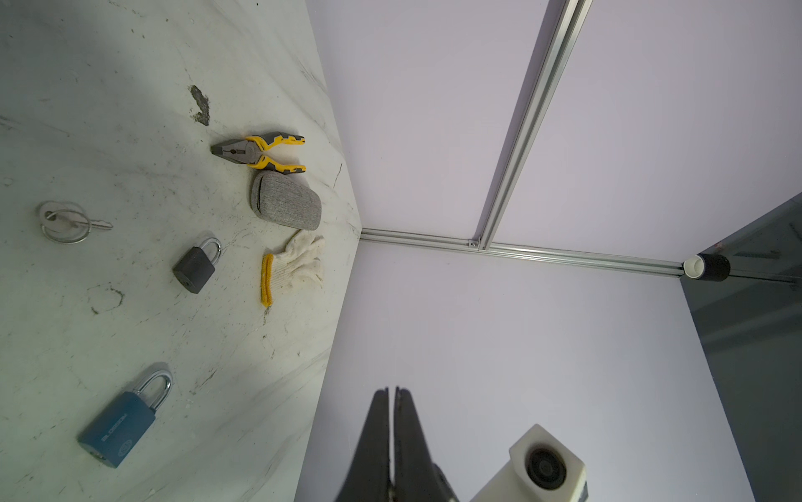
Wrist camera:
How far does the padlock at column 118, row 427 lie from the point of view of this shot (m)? Approximately 0.205 meters
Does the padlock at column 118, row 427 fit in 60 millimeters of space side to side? Yes
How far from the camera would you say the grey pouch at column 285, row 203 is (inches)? Approximately 14.1 inches
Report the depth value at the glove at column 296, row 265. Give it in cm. Approximately 44.8 centimeters
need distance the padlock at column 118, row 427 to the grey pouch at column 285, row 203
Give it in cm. Approximately 24.1 centimeters
